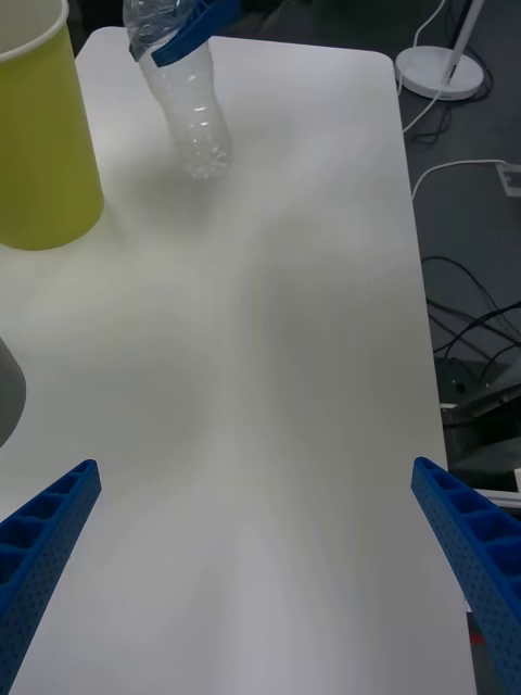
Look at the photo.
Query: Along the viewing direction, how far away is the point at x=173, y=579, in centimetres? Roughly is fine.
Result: 36
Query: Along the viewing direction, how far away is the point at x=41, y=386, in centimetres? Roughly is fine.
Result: 45
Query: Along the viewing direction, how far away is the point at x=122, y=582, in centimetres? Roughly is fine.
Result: 36
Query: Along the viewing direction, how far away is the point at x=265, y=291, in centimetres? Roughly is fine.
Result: 51
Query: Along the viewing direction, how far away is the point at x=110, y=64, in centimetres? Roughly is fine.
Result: 78
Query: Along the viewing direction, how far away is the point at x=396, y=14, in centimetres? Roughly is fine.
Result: 258
